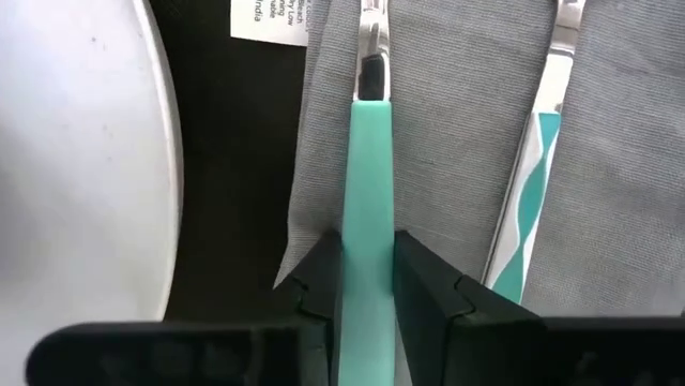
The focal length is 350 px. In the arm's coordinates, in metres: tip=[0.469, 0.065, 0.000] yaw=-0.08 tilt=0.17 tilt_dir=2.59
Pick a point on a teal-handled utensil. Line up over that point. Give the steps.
Teal-handled utensil: pixel (366, 216)
Going straight down, the gripper lands at: (374, 250)
Error right in the image ~ -0.002 m
Error up in the image ~ 0.015 m
Image right, in the arm's axes = (cos(yaw), sin(yaw)) = (cos(-0.08), sin(-0.08)) = (0.997, -0.080)
Image up, in the arm's axes = (-sin(yaw), cos(yaw)) = (0.080, 0.997)
Move = error right * image right + error up * image up = -0.002 * (0.997, -0.080) + 0.015 * (0.080, 0.997) = (-0.001, 0.015) m
Goal = tip + move = (0.469, 0.065) + (-0.001, 0.015) = (0.468, 0.080) m
Distance to move = sqrt((-0.001)**2 + 0.015**2) = 0.015 m
Already lined up (within 0.02 m)? 0.015 < 0.02, so yes
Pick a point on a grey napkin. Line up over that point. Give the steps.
Grey napkin: pixel (621, 161)
Going straight down, the gripper lands at: (374, 250)
Error right in the image ~ 0.069 m
Error up in the image ~ 0.029 m
Image right, in the arm's axes = (cos(yaw), sin(yaw)) = (cos(-0.08), sin(-0.08)) = (0.997, -0.080)
Image up, in the arm's axes = (-sin(yaw), cos(yaw)) = (0.080, 0.997)
Move = error right * image right + error up * image up = 0.069 * (0.997, -0.080) + 0.029 * (0.080, 0.997) = (0.071, 0.023) m
Goal = tip + move = (0.469, 0.065) + (0.071, 0.023) = (0.540, 0.088) m
Distance to move = sqrt(0.071**2 + 0.023**2) = 0.075 m
Already lined up (within 0.02 m)? 0.075 >= 0.02, so no
